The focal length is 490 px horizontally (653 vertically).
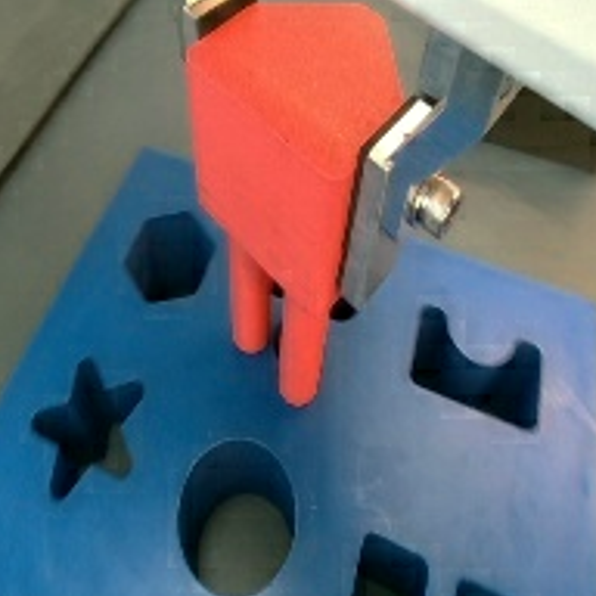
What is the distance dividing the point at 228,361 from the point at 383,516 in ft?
0.25

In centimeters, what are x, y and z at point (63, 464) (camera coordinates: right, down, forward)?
(-9.4, 5.0, 18.7)

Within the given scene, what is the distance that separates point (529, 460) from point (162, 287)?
0.607ft

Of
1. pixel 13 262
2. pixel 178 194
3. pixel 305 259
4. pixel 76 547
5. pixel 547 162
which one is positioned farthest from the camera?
pixel 547 162

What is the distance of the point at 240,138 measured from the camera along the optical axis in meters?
0.13

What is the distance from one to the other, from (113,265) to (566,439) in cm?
19.8

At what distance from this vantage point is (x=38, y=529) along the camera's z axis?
0.17 metres

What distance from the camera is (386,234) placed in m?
0.12

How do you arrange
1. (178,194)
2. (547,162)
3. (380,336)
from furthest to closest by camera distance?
1. (547,162)
2. (178,194)
3. (380,336)

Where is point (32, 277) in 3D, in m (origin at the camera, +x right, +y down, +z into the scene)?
(-0.159, -0.009, 0.279)

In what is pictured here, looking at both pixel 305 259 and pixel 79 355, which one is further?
pixel 79 355

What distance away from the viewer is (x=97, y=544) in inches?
6.62

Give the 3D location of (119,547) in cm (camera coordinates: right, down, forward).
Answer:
(-6.4, 6.7, 16.8)

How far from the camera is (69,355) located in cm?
20.1

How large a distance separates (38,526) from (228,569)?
81mm

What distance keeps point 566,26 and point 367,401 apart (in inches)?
5.62

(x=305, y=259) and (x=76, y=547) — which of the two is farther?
(x=76, y=547)

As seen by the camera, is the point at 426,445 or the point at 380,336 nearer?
the point at 426,445

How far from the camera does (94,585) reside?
0.16 meters

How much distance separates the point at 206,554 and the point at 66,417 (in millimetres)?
76

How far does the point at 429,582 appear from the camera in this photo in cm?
16.8

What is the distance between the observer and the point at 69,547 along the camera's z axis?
0.549ft

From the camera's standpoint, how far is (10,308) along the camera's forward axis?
269 millimetres
